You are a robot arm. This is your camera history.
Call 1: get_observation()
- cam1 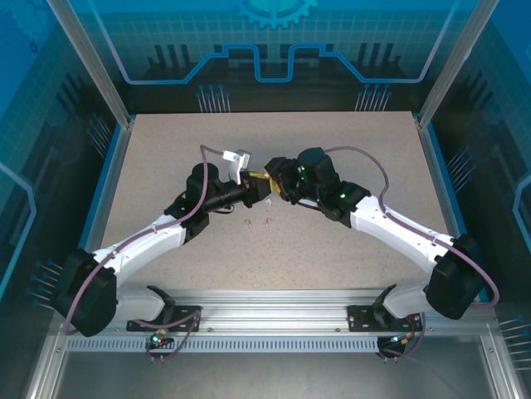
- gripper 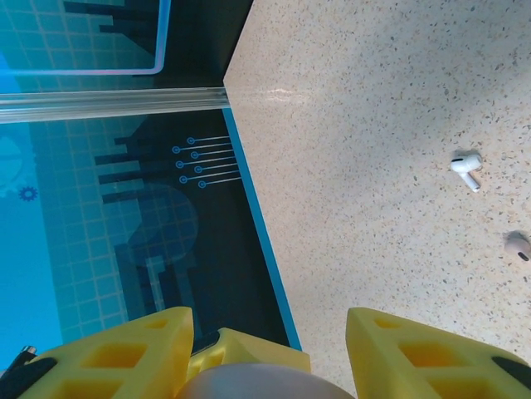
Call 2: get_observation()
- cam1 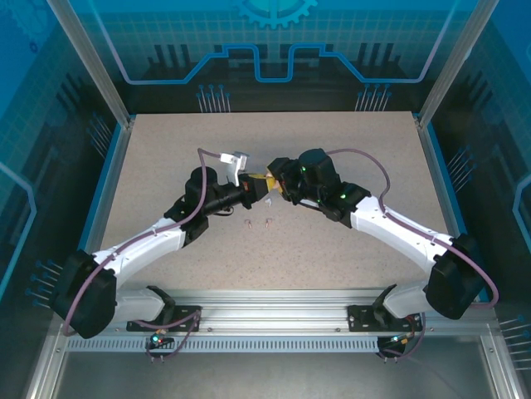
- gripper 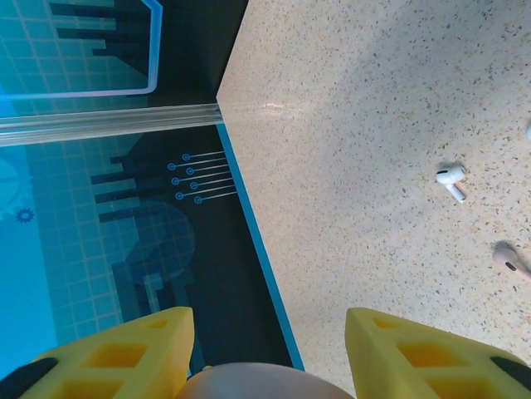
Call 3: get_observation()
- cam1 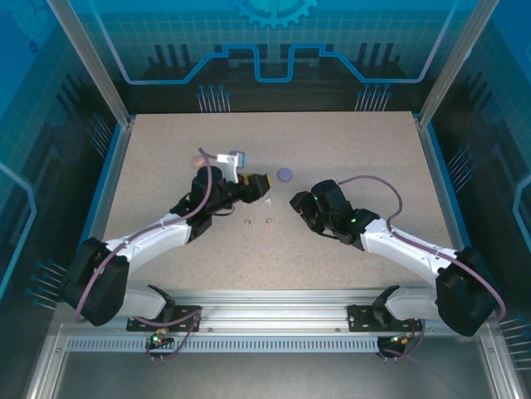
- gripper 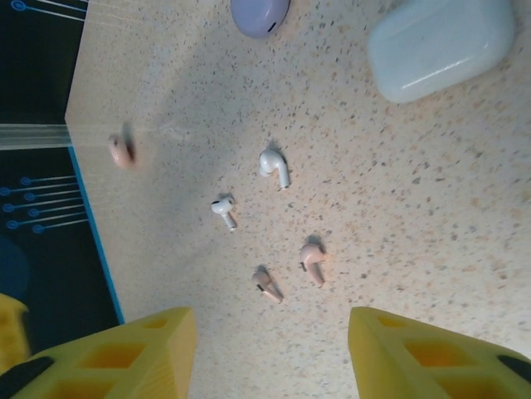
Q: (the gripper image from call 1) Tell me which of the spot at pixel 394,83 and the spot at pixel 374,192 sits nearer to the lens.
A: spot at pixel 394,83
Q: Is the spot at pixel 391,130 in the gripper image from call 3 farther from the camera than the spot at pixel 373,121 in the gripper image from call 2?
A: No.
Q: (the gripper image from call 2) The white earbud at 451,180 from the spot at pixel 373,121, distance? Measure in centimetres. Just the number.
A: 11
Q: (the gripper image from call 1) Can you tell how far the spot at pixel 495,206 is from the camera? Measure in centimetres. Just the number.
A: 26
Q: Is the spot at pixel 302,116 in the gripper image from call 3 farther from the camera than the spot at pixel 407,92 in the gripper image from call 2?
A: No.
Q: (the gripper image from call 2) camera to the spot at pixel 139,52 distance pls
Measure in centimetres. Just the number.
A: 59
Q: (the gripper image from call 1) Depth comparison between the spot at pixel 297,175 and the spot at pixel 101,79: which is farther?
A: spot at pixel 101,79
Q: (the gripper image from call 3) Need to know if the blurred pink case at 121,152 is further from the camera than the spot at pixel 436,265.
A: Yes.
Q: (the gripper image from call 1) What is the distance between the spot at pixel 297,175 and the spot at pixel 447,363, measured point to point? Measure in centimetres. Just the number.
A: 47
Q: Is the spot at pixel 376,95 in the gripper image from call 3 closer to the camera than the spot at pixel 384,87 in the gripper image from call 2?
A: Yes.
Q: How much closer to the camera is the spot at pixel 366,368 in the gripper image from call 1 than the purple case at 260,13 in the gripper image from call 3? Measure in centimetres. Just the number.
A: 14
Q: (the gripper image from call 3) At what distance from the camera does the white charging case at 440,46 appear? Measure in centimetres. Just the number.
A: 14
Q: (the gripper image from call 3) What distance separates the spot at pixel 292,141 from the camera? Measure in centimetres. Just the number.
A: 24
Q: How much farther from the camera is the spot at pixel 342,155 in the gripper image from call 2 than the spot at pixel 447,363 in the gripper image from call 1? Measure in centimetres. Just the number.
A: 34
